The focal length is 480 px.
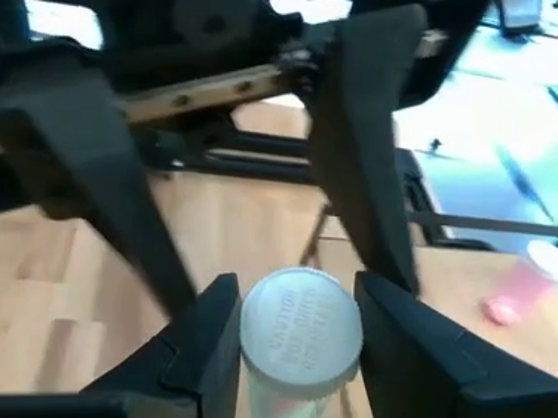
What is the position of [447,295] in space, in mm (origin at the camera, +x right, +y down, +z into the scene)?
(117, 61, 342)

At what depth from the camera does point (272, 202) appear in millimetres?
588

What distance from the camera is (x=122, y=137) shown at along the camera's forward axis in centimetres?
11.7

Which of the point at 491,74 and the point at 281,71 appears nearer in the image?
the point at 281,71

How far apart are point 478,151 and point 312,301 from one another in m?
2.54

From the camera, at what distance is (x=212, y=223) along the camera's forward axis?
539 mm

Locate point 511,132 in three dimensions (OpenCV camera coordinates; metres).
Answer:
(1.245, -0.411, 2.649)

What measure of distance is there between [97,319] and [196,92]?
1.138 ft

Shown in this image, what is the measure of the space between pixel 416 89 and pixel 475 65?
332.8 cm

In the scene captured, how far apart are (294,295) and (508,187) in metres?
2.40

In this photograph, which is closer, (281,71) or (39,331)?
(281,71)

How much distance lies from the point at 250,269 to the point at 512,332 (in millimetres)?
258

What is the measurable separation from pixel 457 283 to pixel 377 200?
25.1 cm

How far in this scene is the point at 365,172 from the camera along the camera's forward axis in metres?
0.13

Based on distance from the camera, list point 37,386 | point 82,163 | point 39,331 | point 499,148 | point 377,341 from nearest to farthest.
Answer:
point 377,341, point 82,163, point 37,386, point 39,331, point 499,148

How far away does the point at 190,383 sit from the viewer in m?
0.06

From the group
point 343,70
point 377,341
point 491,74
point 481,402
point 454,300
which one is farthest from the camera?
point 491,74

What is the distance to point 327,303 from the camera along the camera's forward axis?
0.312 feet

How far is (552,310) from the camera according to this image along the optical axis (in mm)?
356

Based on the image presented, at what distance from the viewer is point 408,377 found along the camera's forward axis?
0.07m

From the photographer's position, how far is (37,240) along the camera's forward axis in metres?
0.47

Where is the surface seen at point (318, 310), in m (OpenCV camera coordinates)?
(0.007, 0.020, 0.094)

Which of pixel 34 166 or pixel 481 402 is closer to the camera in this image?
pixel 481 402
